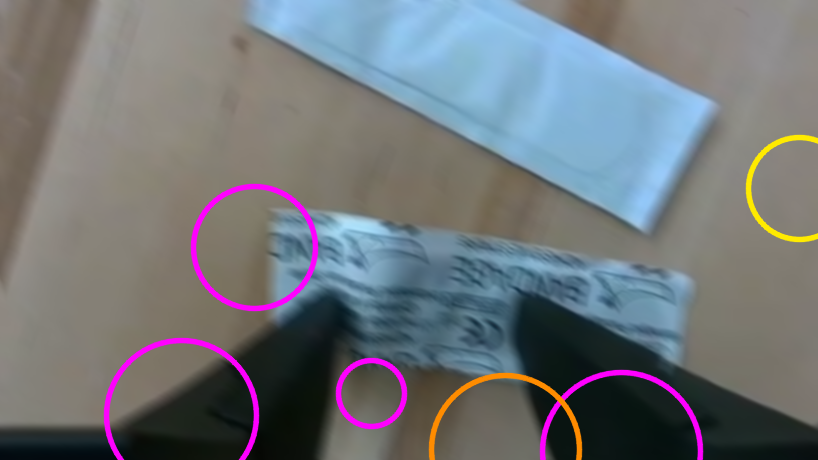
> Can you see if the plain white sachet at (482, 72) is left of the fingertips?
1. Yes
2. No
2.
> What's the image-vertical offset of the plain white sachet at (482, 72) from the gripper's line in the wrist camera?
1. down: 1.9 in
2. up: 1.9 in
2.
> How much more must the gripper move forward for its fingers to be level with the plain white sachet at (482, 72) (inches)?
0.5 in
